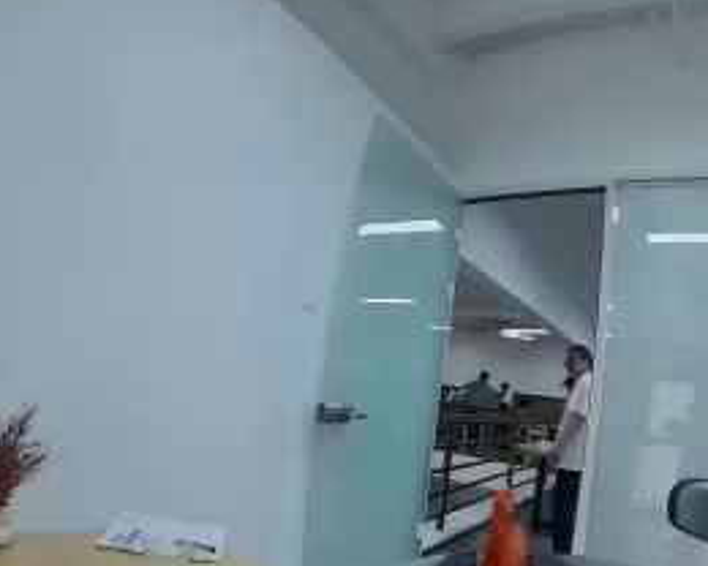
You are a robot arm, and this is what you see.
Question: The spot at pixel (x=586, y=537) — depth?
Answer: 143.5 centimetres or so.

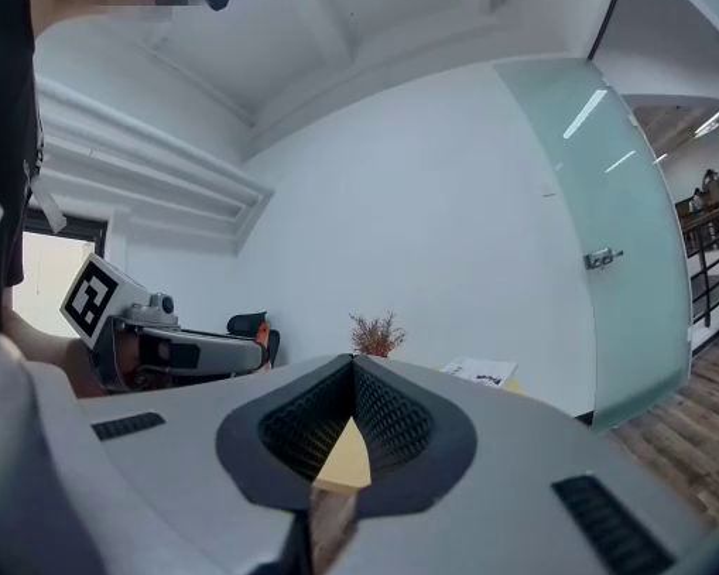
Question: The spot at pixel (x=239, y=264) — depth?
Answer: 172.5 centimetres or so.

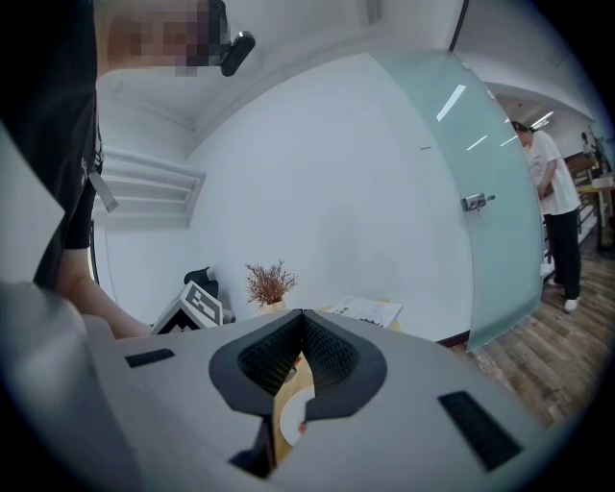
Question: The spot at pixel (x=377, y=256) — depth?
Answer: 83.2 centimetres or so.

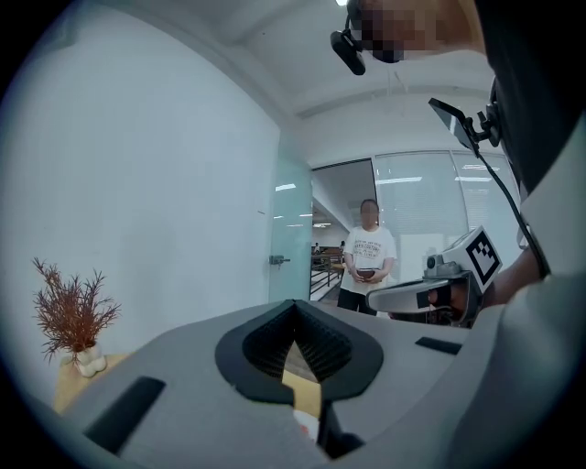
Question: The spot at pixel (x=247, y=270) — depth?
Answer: 103.3 centimetres or so.

